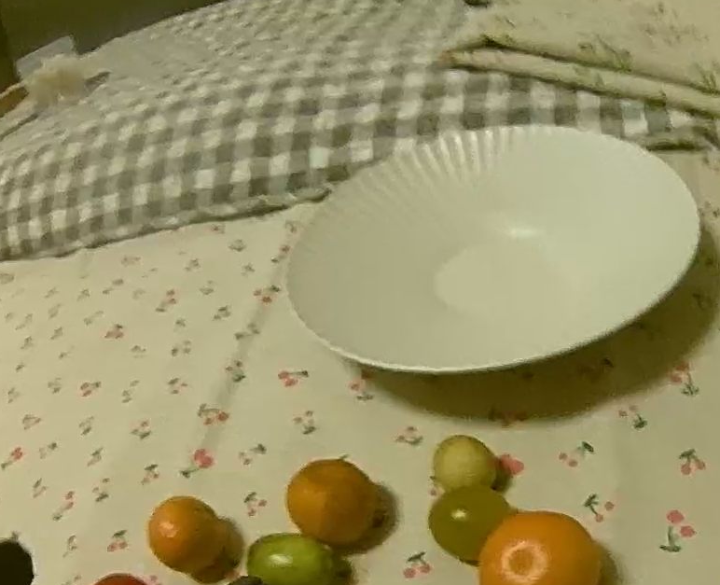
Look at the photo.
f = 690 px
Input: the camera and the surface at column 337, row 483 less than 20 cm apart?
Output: no
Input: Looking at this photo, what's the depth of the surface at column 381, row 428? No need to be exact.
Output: approximately 32 cm
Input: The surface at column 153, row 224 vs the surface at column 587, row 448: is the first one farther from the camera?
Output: yes
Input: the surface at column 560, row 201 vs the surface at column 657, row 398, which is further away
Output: the surface at column 560, row 201
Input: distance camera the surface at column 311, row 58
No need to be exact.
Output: approximately 57 cm
